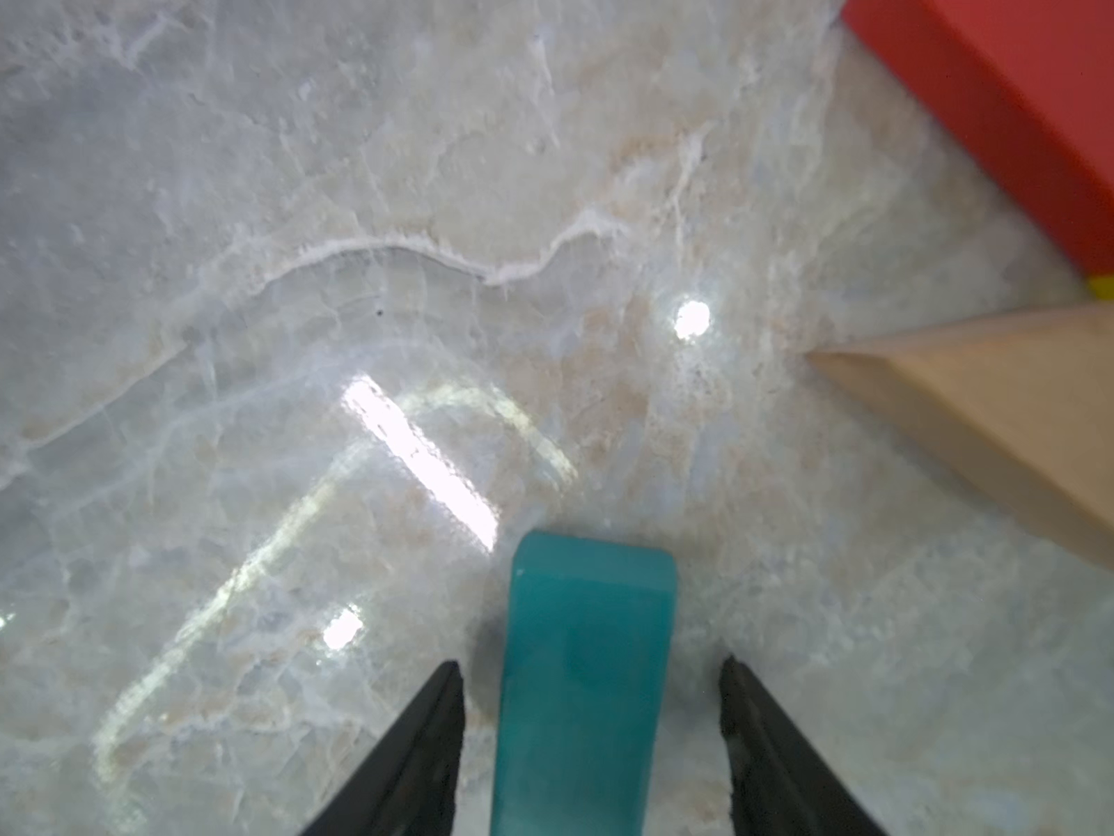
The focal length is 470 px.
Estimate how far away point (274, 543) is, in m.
0.102
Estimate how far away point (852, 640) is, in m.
0.097
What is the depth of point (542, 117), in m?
0.086
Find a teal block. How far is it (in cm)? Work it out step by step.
Position in the image: (593, 593)
Edge pixels: (502, 682), (661, 698)
Size in the image = sqrt((661 - 502)^2 + (698 - 682)^2) = 160 px
Actual size ≈ 2.9 cm
Depth = focal length * actual size / size in the image = 470 * 2.9 / 160 = 8.5 cm
